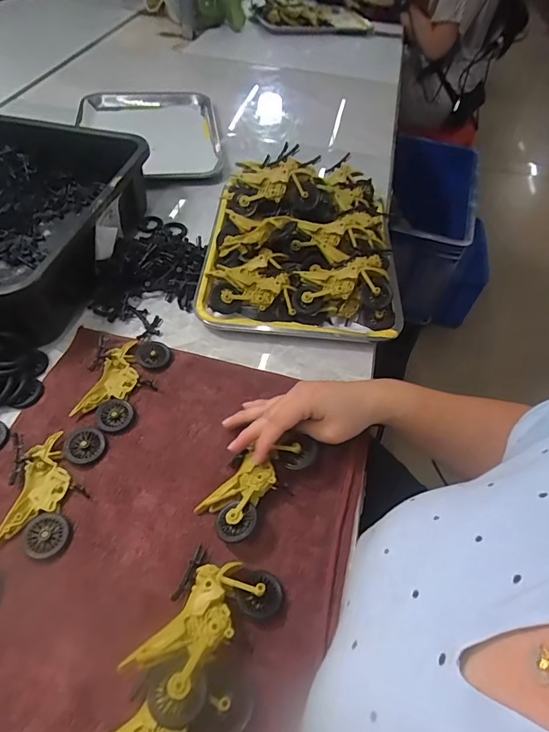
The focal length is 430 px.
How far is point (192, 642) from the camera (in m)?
0.296
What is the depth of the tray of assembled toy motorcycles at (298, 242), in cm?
59.4
